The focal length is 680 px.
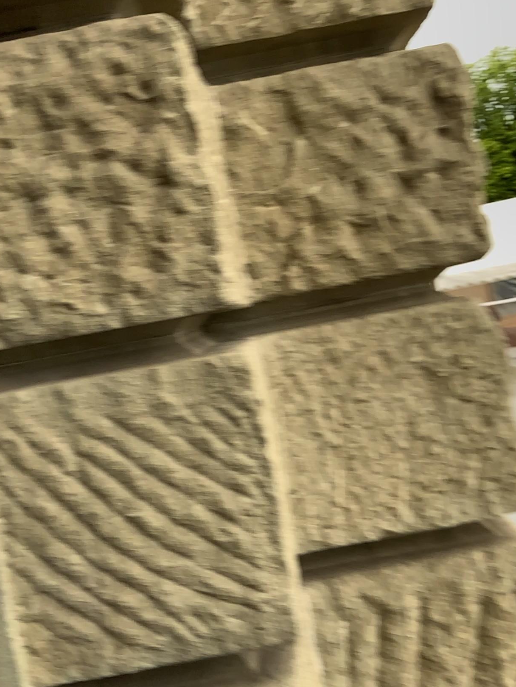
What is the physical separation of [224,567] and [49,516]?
0.27 metres

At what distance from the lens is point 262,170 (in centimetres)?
134

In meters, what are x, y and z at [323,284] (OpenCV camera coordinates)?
(0.13, -0.12, 1.35)

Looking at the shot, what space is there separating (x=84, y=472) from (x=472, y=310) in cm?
82

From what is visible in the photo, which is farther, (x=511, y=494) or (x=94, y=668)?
(x=511, y=494)

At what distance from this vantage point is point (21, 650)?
1016 mm

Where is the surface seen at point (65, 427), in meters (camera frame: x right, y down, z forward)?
(-0.28, 0.12, 1.01)

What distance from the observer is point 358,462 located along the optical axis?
1374 millimetres

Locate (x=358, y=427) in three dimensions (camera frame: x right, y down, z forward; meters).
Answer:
(0.20, 0.17, 1.37)

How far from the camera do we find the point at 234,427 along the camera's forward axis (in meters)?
1.01

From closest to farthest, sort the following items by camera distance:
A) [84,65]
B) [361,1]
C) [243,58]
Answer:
[84,65] < [361,1] < [243,58]

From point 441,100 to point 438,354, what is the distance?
1.64ft

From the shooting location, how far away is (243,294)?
1.14 metres

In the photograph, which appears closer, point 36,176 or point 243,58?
point 36,176

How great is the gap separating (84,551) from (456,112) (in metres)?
1.05

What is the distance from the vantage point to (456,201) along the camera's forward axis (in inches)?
52.0

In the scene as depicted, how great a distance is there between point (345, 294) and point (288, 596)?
0.65m

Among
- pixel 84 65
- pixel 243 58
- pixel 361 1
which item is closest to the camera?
pixel 84 65

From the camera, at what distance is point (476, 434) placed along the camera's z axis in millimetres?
1362

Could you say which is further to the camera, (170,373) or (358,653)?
(358,653)

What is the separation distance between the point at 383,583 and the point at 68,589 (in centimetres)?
65

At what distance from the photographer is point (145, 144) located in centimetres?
98

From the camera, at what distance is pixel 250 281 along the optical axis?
49.2 inches
